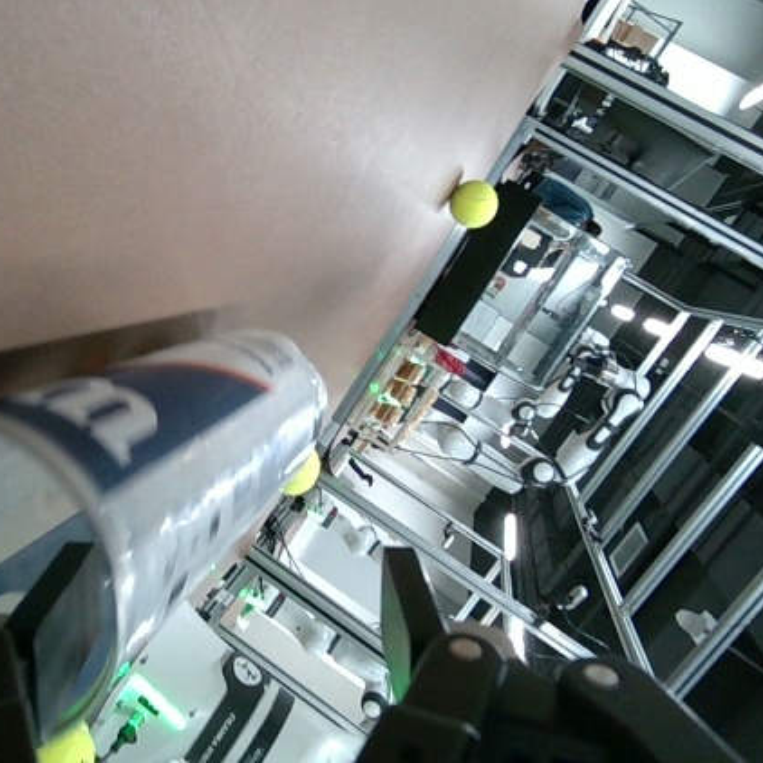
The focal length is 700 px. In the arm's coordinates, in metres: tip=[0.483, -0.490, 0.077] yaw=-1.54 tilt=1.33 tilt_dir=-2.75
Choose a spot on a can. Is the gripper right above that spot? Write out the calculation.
Can: pixel (152, 460)
Going straight down, the gripper lands at: (163, 545)
Error right in the picture ≈ 0.015 m
Error up in the picture ≈ 0.003 m
Picture right, in the arm's axes = (cos(yaw), sin(yaw)) = (cos(-1.54), sin(-1.54)) = (0.031, -1.000)
Picture up, in the arm's axes = (-sin(yaw), cos(yaw)) = (1.000, 0.031)
Move = error right × picture right + error up × picture up = 0.015 × (0.031, -1.000) + 0.003 × (1.000, 0.031) = (0.003, -0.015) m
Goal = tip + move = (0.483, -0.490) + (0.003, -0.015) = (0.486, -0.505) m
Distance to move = √(0.003² + (-0.015)²) = 0.015 m
Lined up (within 0.02 m)? 0.015 < 0.02, so yes
